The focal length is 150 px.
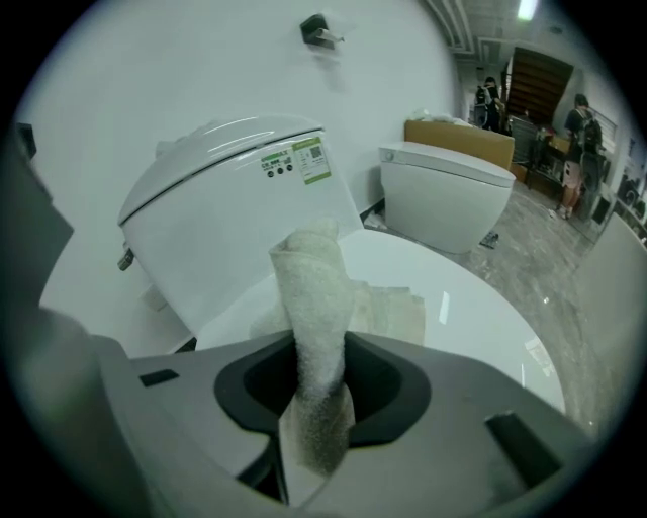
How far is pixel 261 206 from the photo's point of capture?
0.758ft

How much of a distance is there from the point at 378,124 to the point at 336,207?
913mm

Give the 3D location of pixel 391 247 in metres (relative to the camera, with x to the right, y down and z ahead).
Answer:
(0.094, -0.009, 0.201)

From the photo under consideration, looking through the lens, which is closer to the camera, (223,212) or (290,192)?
(223,212)

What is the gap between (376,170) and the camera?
92.8 cm

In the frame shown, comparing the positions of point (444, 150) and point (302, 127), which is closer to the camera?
point (302, 127)

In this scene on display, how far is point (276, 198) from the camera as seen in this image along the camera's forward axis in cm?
24.0

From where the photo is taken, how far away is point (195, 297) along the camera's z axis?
0.656 feet

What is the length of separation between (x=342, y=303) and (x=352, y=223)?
25.0 centimetres

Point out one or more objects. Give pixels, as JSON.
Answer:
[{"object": "lid", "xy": [485, 334]}]

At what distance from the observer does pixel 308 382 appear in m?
0.08

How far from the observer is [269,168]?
0.705ft

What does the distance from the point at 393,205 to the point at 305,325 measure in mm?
952

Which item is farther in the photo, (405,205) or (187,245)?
(405,205)

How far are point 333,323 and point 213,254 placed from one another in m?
0.22

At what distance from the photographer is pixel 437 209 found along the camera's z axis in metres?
0.65

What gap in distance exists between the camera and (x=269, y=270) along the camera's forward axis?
0.28 m

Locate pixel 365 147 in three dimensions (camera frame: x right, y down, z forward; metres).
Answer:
(0.244, -0.628, 0.772)
